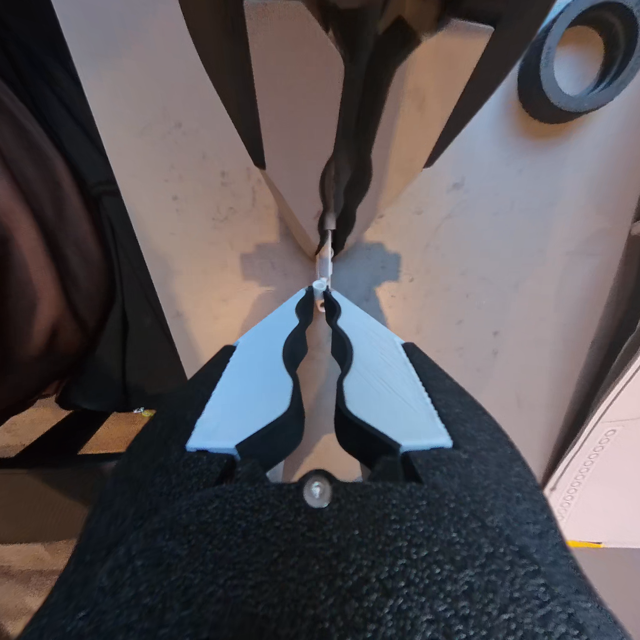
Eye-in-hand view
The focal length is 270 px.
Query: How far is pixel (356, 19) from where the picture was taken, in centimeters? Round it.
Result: It's roughly 8 cm from the lens.
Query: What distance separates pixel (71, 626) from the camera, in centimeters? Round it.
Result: It's 4 cm away.
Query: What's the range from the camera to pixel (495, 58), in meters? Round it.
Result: Somewhere near 0.08 m.
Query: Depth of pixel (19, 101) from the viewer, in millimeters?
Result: Close to 209 mm.
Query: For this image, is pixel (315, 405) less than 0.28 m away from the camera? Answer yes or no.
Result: Yes.
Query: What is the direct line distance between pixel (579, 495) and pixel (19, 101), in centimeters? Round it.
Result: 53 cm
